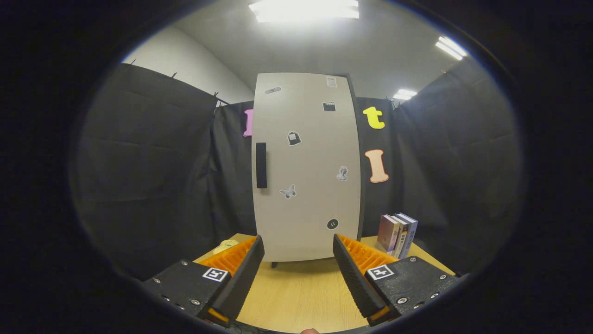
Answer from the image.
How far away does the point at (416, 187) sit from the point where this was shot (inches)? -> 31.0 inches
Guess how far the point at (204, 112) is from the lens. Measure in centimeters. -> 98.6 centimeters
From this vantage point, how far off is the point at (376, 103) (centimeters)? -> 98.6 centimeters
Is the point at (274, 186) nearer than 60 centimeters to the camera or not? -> yes
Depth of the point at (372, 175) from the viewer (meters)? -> 0.941 meters
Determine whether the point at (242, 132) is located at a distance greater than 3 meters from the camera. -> no
